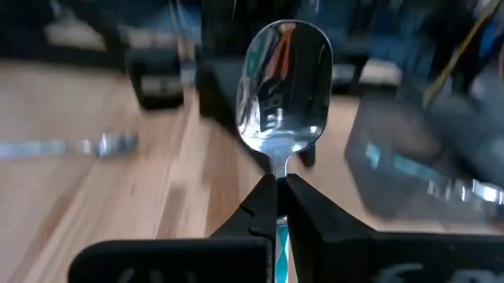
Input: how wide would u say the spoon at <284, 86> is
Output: 3.5 cm
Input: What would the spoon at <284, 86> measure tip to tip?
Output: 5.8 cm
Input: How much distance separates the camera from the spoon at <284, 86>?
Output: 9.7 cm
